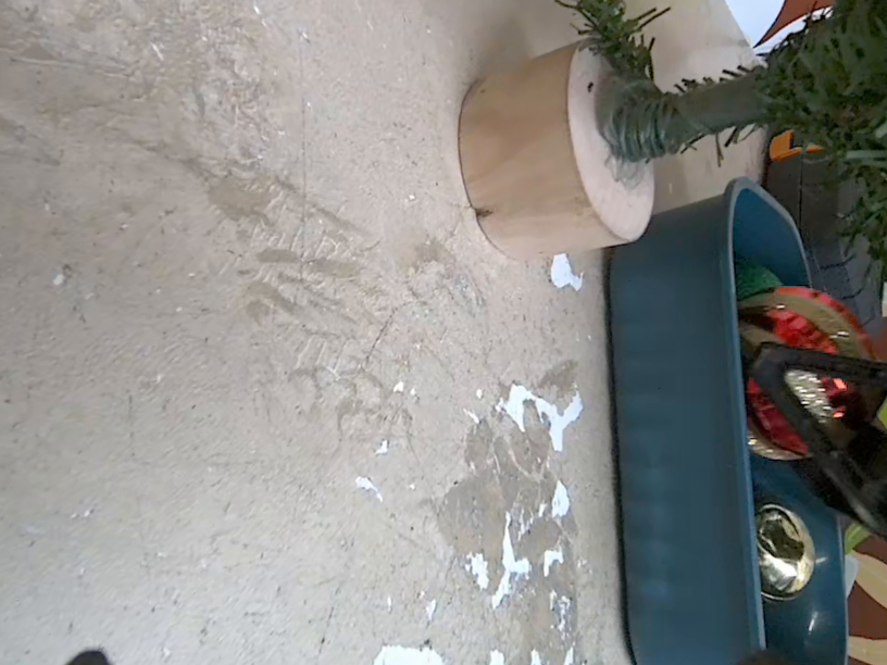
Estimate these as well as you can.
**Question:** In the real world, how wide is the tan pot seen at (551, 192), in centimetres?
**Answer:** Roughly 5.4 centimetres.

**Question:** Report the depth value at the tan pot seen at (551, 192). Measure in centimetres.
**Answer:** The tan pot seen at (551, 192) sits about 26.8 centimetres away.

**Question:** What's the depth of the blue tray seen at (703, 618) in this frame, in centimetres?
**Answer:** The camera is 30.8 centimetres from the blue tray seen at (703, 618).

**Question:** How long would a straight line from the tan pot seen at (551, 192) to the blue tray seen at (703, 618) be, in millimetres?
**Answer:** Roughly 183 millimetres in a straight line.

